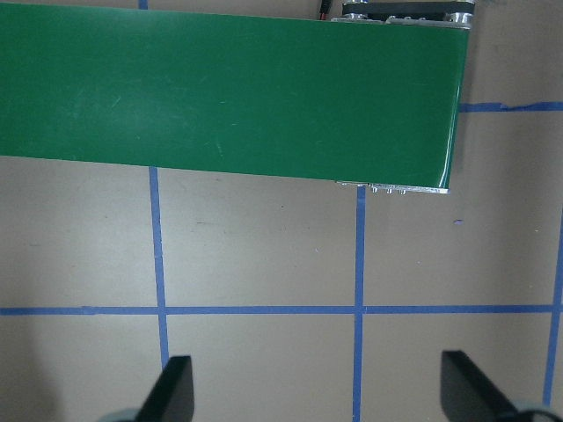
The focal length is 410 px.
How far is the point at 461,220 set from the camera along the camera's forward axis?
0.49 m

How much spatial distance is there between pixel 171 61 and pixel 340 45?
166 millimetres

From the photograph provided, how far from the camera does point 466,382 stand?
12.4 centimetres

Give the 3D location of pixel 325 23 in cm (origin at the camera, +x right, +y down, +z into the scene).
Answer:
(3.7, -17.7, 38.8)

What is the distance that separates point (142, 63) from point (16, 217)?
26.2 cm

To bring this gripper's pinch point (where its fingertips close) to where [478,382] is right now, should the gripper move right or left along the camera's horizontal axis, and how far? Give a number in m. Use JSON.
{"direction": "right", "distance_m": 0.046}

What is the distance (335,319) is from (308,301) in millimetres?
42

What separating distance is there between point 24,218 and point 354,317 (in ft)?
1.39

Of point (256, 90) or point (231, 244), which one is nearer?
point (256, 90)

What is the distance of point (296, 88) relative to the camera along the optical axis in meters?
0.40

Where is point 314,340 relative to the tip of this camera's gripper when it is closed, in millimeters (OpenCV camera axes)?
(24, 108, 356)

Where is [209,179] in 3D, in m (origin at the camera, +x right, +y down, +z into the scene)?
(-0.092, -0.034, 0.484)

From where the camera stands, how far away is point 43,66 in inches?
15.80

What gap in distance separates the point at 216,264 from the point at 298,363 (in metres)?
0.17

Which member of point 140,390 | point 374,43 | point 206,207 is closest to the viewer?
point 374,43

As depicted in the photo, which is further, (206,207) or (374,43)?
(206,207)

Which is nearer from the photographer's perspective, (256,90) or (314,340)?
(256,90)

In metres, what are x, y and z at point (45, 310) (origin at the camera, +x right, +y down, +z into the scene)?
(-0.308, 0.131, 0.516)

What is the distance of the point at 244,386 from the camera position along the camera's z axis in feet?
1.73

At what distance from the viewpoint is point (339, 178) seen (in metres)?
0.41

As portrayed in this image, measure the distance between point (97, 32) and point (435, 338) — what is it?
0.52 m

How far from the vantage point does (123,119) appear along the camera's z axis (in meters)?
0.41

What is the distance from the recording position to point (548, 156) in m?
0.47

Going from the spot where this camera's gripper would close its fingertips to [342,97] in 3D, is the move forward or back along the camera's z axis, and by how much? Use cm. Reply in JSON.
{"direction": "forward", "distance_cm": 23.8}

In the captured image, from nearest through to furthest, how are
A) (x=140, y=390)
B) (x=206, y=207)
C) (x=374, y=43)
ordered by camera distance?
(x=374, y=43) < (x=206, y=207) < (x=140, y=390)

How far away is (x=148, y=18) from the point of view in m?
0.39

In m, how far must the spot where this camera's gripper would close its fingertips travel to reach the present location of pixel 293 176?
0.27
